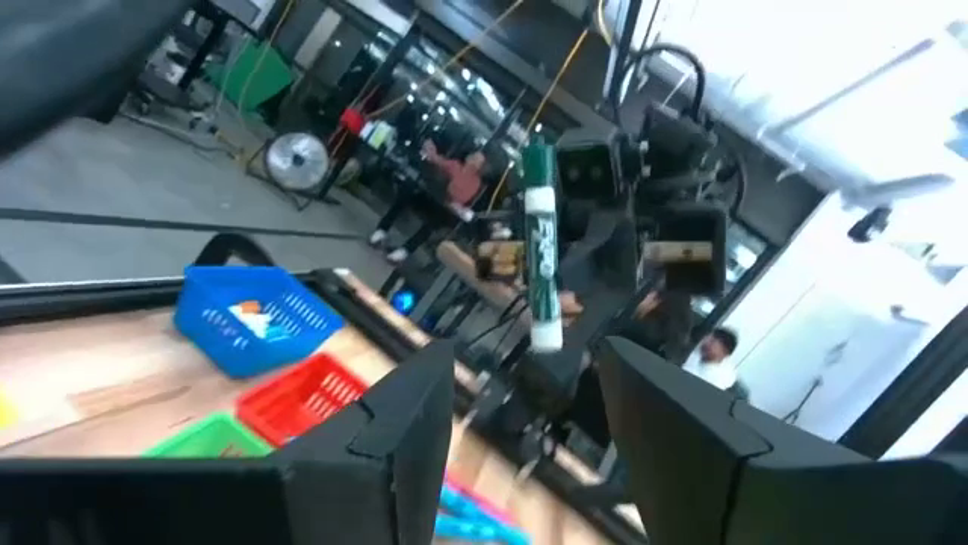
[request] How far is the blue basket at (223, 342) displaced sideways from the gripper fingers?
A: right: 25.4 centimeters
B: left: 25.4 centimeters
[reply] B: left: 25.4 centimeters
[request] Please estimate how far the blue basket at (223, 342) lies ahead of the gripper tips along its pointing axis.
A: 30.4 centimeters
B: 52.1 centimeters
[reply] A: 30.4 centimeters
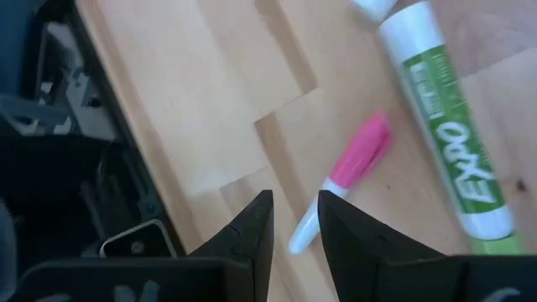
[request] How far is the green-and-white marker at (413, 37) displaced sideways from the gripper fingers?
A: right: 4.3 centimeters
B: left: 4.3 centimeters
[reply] A: right: 4.3 centimeters
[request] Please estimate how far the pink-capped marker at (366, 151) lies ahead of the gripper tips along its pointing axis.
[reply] 2.0 centimeters
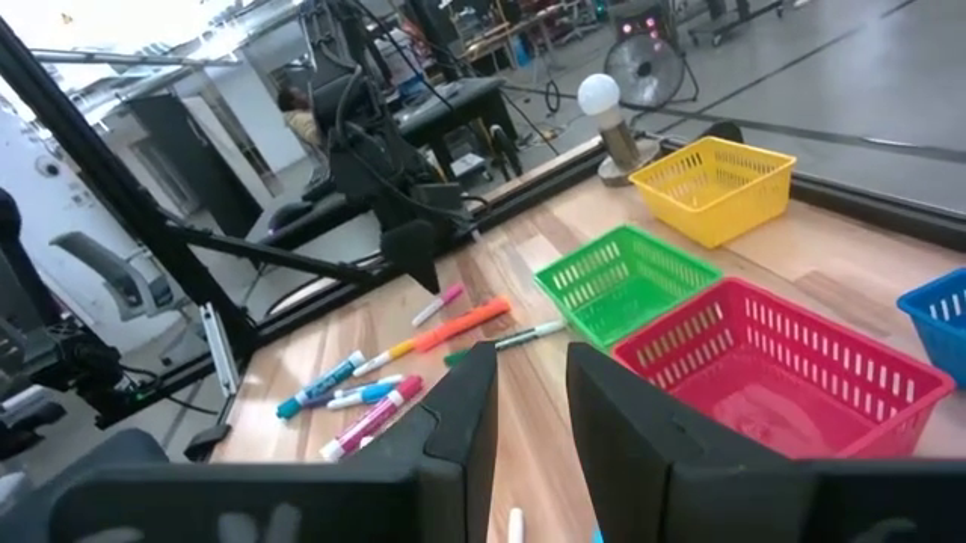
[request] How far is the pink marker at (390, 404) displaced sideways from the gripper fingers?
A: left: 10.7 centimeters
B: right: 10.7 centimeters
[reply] A: left: 10.7 centimeters
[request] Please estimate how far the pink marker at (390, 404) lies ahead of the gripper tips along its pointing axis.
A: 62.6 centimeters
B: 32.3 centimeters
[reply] B: 32.3 centimeters
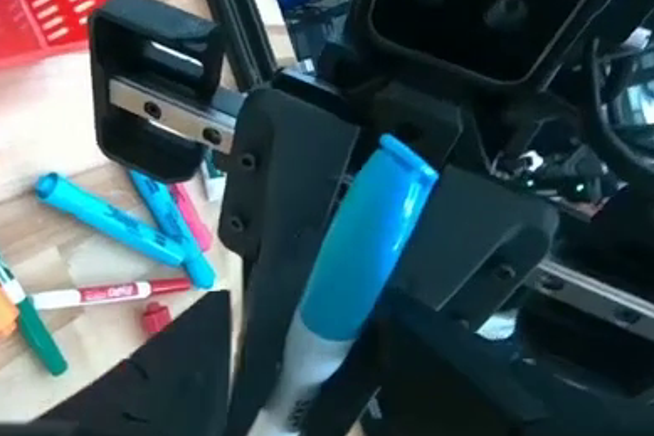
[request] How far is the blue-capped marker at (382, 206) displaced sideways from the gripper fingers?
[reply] Right: 1.0 centimeters
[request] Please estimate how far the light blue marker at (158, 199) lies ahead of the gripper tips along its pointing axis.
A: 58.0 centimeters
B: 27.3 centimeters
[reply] B: 27.3 centimeters
